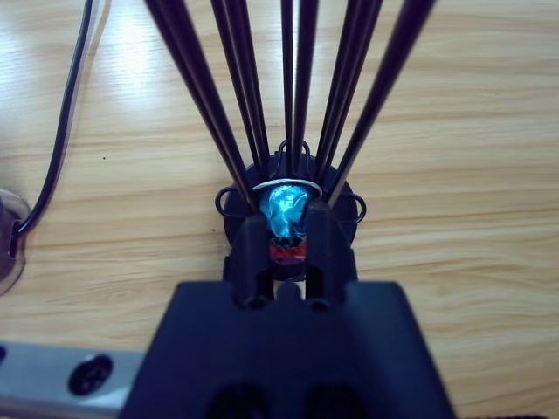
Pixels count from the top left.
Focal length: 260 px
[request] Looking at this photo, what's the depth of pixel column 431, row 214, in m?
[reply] About 0.23 m.
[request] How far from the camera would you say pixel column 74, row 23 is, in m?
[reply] About 0.27 m.
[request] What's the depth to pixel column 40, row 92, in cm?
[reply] About 24 cm.
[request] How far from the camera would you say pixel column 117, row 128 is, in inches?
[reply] About 9 in.
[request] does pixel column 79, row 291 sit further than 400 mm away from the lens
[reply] No.
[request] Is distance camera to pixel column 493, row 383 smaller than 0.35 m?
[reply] Yes.
